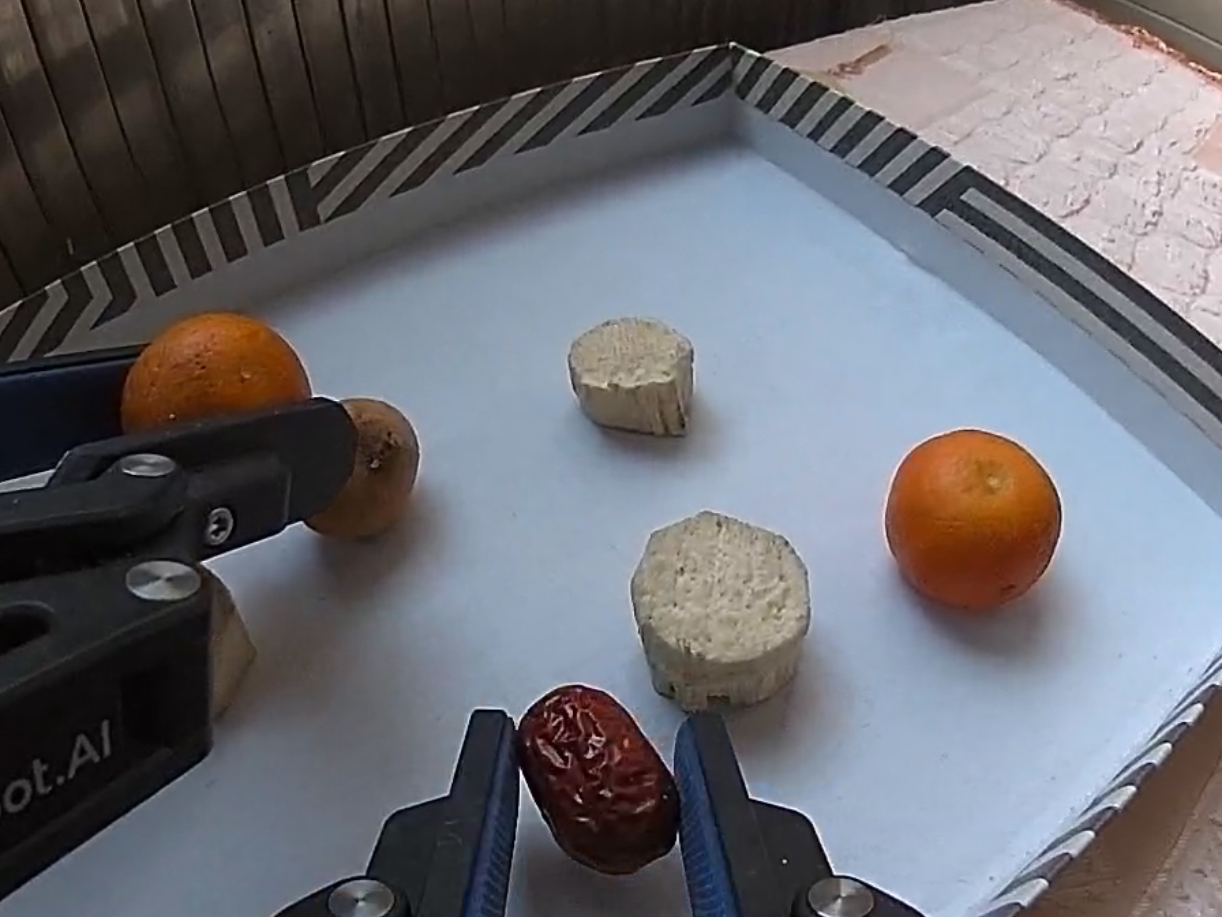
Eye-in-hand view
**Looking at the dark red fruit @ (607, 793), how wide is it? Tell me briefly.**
The dark red fruit @ (607, 793) measures 1.8 cm across.

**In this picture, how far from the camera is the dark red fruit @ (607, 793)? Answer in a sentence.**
The z-distance from the camera to the dark red fruit @ (607, 793) is 10.8 cm.

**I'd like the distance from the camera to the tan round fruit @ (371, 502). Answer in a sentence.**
The distance from the camera to the tan round fruit @ (371, 502) is 15.6 cm.

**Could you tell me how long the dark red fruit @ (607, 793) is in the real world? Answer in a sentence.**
At full length, the dark red fruit @ (607, 793) measures close to 2.7 cm.

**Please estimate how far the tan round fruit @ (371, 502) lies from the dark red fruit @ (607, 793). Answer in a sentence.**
The actual distance between the tan round fruit @ (371, 502) and the dark red fruit @ (607, 793) is close to 7.6 cm.

